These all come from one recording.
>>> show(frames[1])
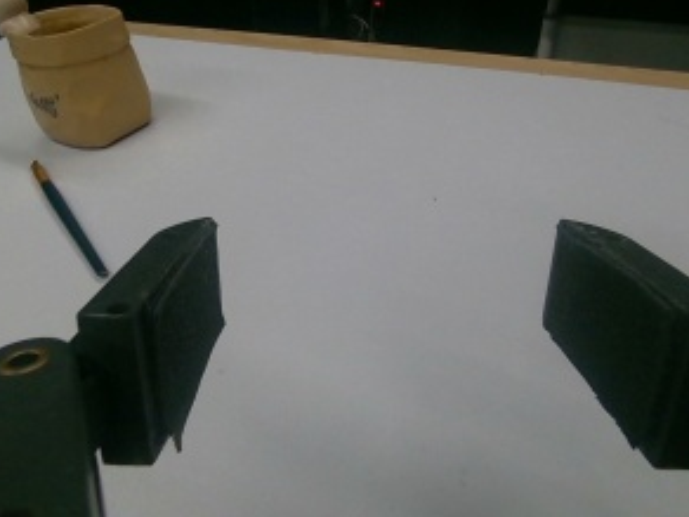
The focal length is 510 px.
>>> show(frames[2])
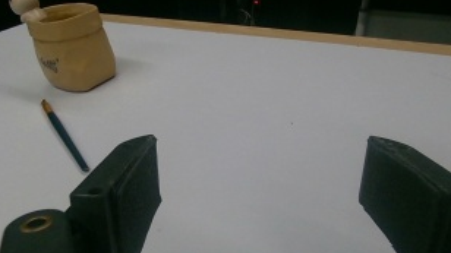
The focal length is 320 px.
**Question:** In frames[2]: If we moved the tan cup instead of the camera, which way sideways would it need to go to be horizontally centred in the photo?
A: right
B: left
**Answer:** A

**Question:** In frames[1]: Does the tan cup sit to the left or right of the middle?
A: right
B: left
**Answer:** B

